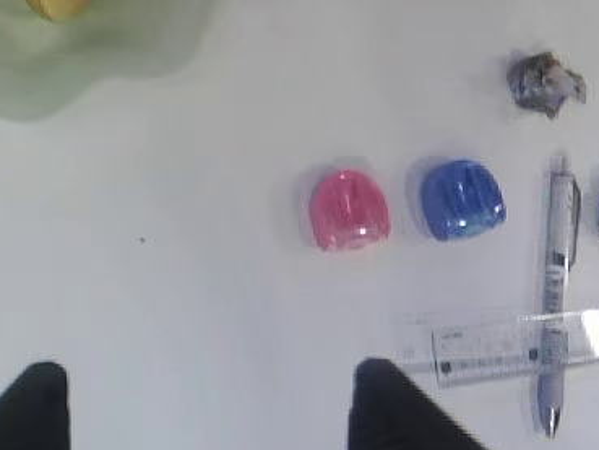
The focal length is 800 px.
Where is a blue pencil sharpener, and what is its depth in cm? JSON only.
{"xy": [463, 205], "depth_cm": 40.3}
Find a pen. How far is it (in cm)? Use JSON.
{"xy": [564, 202], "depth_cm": 41.8}
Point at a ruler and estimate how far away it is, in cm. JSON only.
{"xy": [481, 351], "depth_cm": 39.2}
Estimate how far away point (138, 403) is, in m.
0.39
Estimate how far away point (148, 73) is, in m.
0.41
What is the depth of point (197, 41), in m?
0.41
